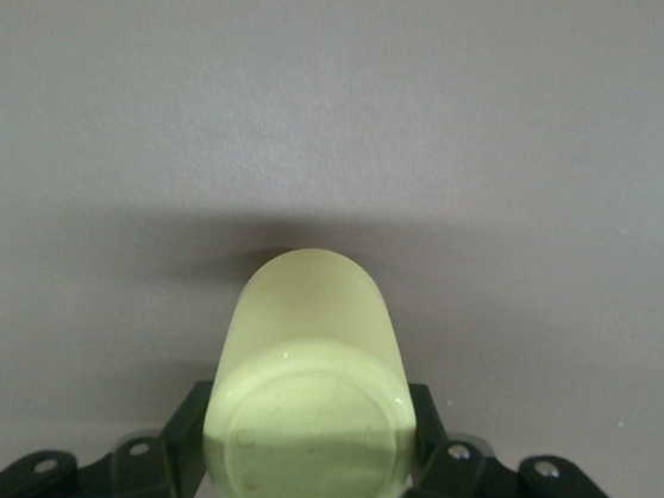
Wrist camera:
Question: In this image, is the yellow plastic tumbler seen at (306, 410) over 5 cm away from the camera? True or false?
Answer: true

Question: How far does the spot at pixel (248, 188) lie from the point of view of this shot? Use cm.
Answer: 20.0

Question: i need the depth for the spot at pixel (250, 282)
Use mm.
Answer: 192

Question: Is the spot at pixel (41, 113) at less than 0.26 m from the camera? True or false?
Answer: true

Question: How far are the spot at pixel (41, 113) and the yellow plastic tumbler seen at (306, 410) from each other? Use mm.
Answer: 166

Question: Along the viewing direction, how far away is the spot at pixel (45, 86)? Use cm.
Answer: 19.0

